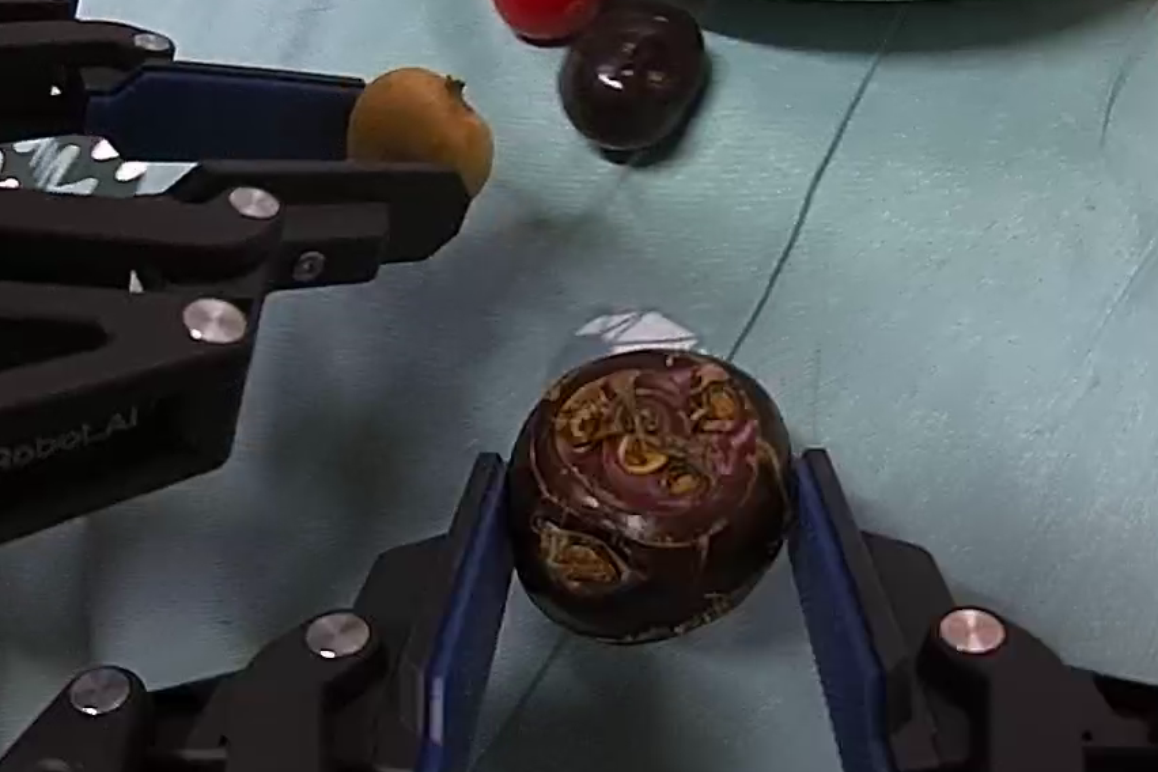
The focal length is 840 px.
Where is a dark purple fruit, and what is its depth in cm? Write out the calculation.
Pixel: (650, 465)
Opposite edges: (648, 351), (648, 639)
Size in pixels = 639 - 351 = 288 px
True size: about 4.0 cm
Depth = focal length * true size / size in pixels = 840 * 4.0 / 288 = 11.7 cm
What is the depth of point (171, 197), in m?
0.098
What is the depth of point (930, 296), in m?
0.163
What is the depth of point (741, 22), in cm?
20.3
